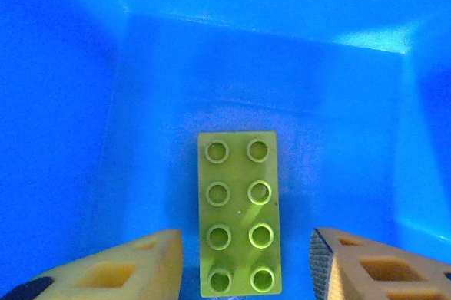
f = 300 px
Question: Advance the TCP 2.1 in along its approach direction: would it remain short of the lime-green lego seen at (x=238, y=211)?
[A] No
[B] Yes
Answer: A

